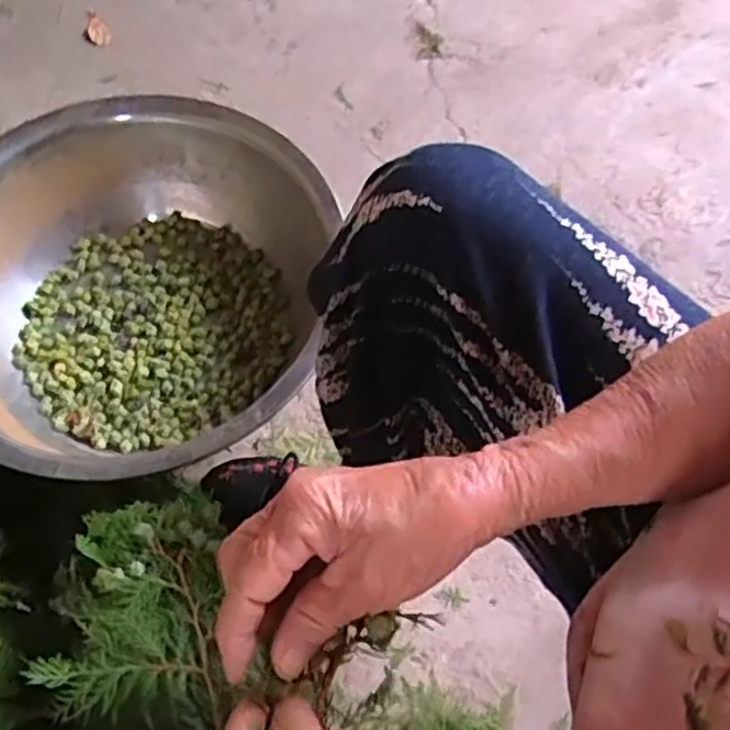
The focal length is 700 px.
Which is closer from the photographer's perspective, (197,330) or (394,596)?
(394,596)

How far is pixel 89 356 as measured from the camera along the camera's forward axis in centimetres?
80.5

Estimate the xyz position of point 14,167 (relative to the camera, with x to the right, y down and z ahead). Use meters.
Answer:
(-0.395, -0.223, 0.779)

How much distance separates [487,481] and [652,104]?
0.885 m

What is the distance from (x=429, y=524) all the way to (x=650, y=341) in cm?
18.6

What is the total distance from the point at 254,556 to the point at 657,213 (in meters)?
0.844

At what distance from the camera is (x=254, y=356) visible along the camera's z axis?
2.758 ft

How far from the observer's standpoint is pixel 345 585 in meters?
0.282

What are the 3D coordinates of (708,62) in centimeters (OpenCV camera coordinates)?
(51.3, -45.3, 105.5)

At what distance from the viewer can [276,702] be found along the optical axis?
0.296 meters

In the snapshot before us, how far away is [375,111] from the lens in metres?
0.992

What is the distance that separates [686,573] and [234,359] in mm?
614

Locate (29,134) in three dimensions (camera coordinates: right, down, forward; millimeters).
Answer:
(-369, -253, 759)

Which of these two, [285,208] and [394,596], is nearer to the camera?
[394,596]

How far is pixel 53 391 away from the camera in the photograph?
78.6 cm

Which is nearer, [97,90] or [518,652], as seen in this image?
[518,652]

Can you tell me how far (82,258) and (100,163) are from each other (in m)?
0.119

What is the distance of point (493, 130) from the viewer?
1.023m

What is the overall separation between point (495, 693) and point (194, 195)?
26.01 inches

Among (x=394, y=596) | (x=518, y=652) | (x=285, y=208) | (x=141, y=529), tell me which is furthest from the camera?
(x=285, y=208)

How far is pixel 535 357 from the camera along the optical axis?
1.321 ft

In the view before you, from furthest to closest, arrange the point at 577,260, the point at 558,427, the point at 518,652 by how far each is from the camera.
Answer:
1. the point at 518,652
2. the point at 577,260
3. the point at 558,427

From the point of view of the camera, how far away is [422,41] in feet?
3.469
